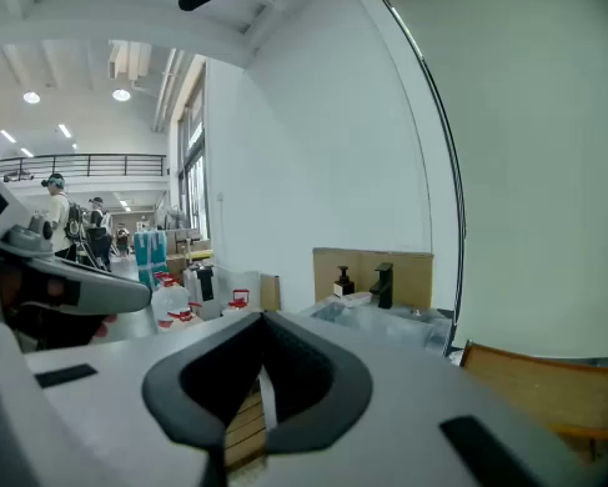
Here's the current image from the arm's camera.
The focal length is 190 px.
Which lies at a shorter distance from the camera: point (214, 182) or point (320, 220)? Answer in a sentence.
Point (320, 220) is closer to the camera.
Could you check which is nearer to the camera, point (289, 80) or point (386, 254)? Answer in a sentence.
Point (386, 254) is the nearer one.
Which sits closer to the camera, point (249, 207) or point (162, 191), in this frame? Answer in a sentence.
I'd say point (249, 207).
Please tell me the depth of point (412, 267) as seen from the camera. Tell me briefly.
71.6 centimeters, roughly.
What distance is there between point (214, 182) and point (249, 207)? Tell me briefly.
~91.3 centimeters
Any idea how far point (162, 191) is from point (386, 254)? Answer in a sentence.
I get 680.6 centimeters.
